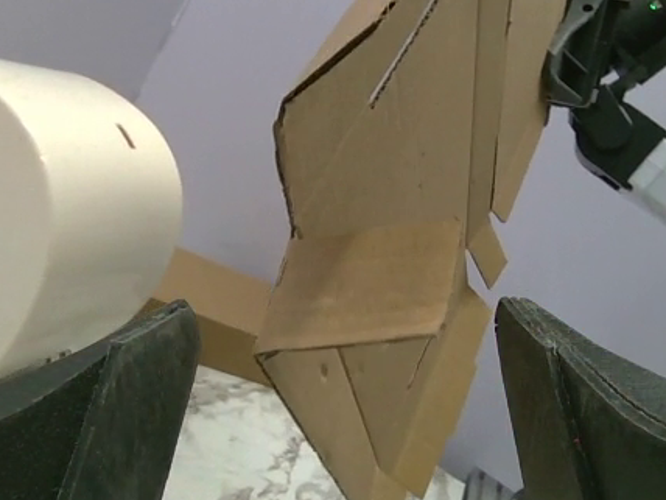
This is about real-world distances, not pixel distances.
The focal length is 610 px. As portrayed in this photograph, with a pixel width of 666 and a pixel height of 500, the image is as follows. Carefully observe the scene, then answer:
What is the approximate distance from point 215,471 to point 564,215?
21.34 inches

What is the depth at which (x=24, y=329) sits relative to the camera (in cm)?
40.8

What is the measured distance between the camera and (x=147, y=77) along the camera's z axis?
98.2 cm

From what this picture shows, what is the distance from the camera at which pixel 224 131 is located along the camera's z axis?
95.2 cm

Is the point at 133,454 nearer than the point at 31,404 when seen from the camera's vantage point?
No

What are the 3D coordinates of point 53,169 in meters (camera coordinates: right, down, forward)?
(-0.174, -0.051, 0.392)

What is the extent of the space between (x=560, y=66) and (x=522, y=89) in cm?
9.7

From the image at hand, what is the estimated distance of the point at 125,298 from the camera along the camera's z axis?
0.518 metres

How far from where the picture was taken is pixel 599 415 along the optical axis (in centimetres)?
8.3

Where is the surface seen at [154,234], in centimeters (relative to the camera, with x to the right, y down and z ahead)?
(-14.5, -1.3, 51.0)

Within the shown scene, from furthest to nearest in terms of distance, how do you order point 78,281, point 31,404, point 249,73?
point 249,73 > point 78,281 > point 31,404

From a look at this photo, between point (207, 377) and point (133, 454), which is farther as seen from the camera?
point (207, 377)

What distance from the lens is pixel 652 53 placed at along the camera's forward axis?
485mm

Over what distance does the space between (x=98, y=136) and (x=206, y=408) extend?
33.3 cm

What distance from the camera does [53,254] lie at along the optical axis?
0.397 metres

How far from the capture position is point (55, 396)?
0.292 feet

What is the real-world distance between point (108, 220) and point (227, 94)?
54.8 cm

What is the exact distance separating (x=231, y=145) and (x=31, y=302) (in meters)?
0.584

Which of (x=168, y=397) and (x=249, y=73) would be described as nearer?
(x=168, y=397)

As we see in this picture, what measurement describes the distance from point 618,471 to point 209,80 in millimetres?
951

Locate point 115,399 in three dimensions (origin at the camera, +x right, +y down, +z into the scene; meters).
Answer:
(-0.036, 0.025, 0.104)

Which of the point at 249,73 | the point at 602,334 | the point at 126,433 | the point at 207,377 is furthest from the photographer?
the point at 249,73

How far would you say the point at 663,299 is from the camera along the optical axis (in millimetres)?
781
